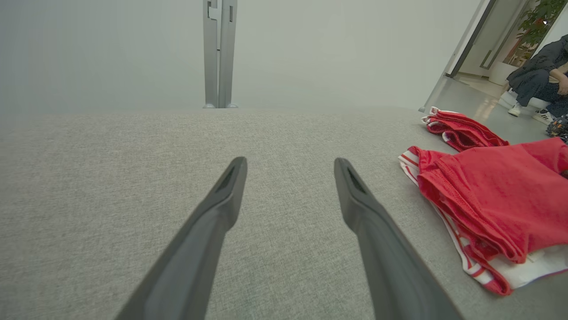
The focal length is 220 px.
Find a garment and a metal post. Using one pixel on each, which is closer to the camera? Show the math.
Garment: pixel (492, 195), depth: about 21.9 cm
Metal post: pixel (219, 54), depth: about 57.6 cm
Comparison: 21.9 < 57.6
Closer: garment
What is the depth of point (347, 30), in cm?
67.8
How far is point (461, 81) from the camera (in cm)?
351.4
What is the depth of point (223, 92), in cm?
64.1
